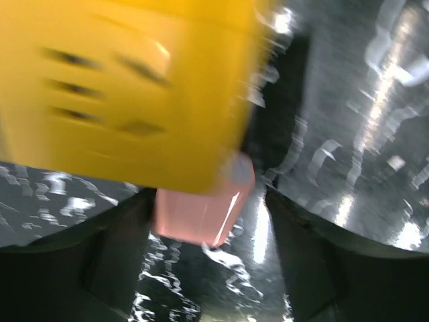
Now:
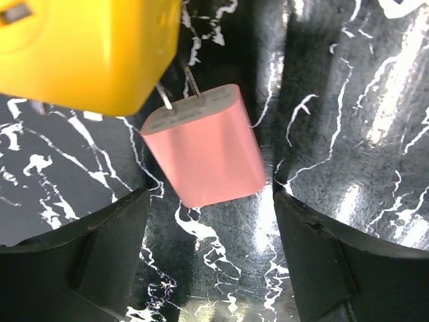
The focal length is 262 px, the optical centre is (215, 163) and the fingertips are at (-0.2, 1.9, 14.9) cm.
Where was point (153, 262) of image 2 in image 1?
[179, 290]
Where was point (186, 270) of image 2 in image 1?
[209, 296]
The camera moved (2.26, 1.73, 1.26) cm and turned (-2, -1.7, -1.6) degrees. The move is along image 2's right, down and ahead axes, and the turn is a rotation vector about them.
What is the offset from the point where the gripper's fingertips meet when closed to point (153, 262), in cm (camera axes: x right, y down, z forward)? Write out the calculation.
In image 1: (179, 290)
Lens distortion: small
Corrected for the turn = (179, 290) rotated by (2, 1.7, 1.6) degrees = (184, 278)
Disparity in x = 184 - 153 = 31 px
Pixels from centre = 184 - 215 = -31 px
Depth = (focal length * move right - pixels from centre * move ahead) / disparity = (262 * 2.26 - (-31) * 1.26) / 31 = (592.12 - (-39.06)) / 31 = 631.18 / 31 = 20.4 cm
Right of the camera = (x - centre x) * depth / focal length = (153 - 215) * 20.4 / 262 = -4.8 cm
Down from the camera = (y - centre y) * depth / focal length = (262 - 163) * 20.4 / 262 = 7.7 cm
From the fingertips = (right, down, depth) - fingertips = (-4.8, 7.7, 20.4) - (-0.2, 1.9, 14.9) = (-4.6, 5.8, 5.5) cm
Would closing now pinch that exact spot? no
